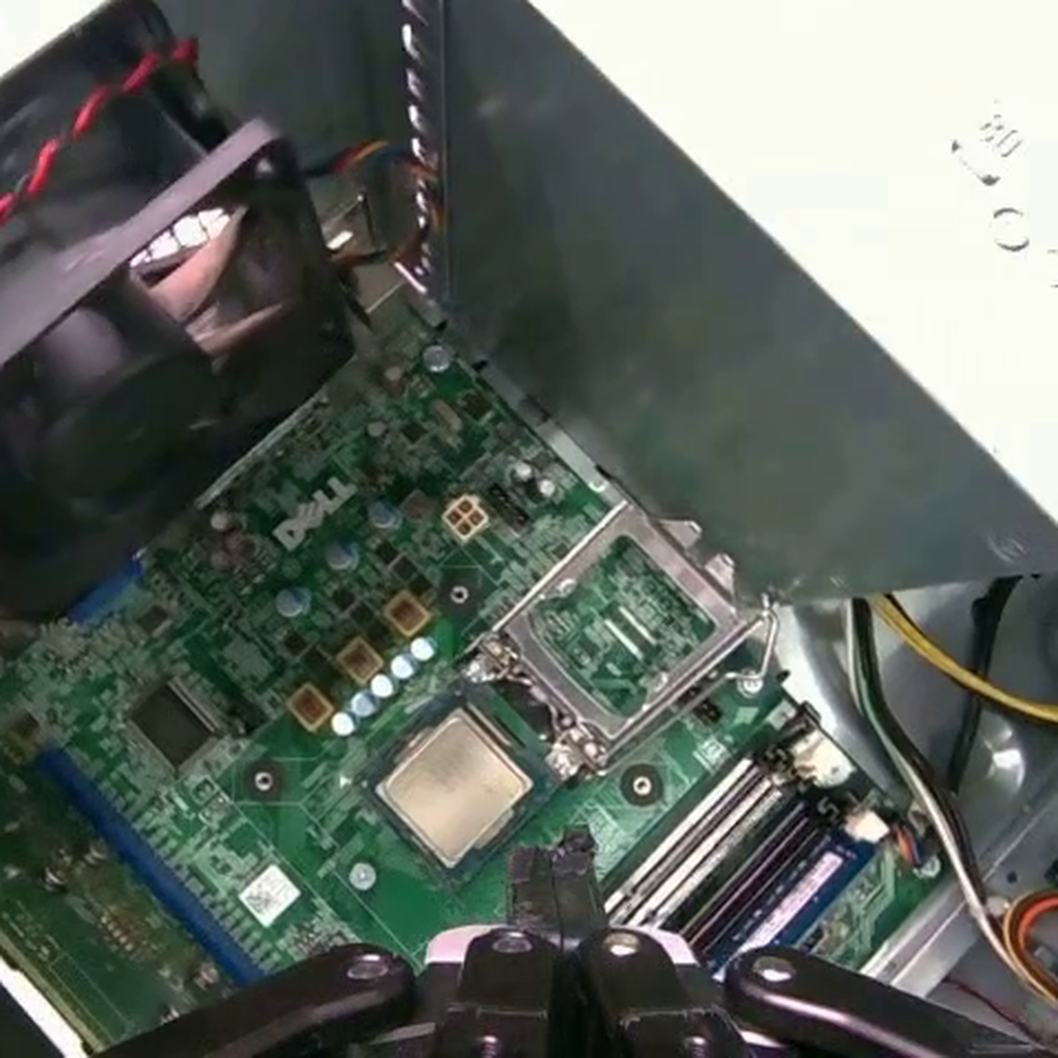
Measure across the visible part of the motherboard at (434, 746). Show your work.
Actual size ~ 18.0 cm
Edge pixels: (17, 967), (732, 590)
Apparent size = sqrt((732 - 17)**2 + (967 - 590)**2) = 808 px
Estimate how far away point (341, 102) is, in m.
0.18
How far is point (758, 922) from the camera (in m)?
0.23
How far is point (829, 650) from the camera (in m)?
0.27
